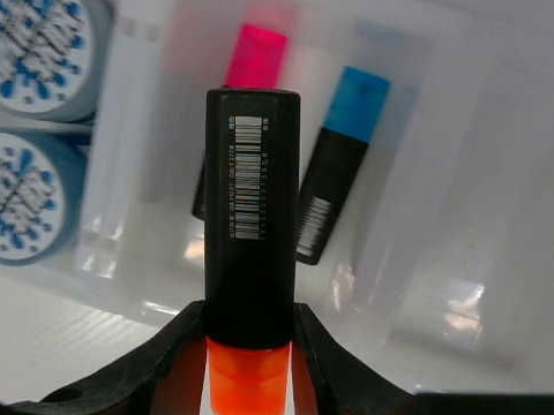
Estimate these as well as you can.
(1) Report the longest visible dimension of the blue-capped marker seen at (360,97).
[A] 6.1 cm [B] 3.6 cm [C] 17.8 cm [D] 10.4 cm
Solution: [D] 10.4 cm
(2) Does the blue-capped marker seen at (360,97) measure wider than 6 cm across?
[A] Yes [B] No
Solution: [B] No
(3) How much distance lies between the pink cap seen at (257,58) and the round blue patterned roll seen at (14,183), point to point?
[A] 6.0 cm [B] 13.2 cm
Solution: [B] 13.2 cm
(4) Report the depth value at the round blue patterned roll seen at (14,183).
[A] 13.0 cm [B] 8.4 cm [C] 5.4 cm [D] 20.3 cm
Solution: [D] 20.3 cm
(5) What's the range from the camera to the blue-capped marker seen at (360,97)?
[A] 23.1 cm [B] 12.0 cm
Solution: [A] 23.1 cm
